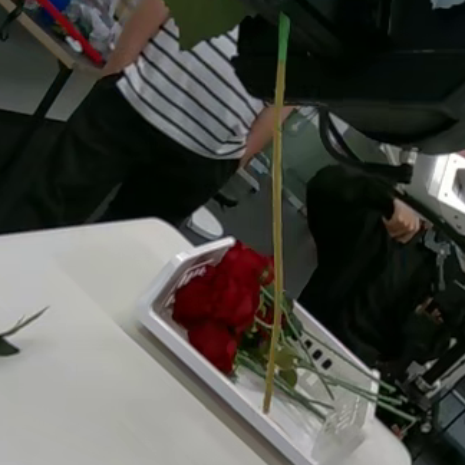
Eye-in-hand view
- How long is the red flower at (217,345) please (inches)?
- Around 3.0 inches
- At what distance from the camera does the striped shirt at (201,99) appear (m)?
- Around 1.296 metres
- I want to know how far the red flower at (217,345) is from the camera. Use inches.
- Around 31.7 inches
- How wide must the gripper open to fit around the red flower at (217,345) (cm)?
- Around 4.9 centimetres
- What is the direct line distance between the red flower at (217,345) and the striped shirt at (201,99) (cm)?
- Around 73.5 centimetres
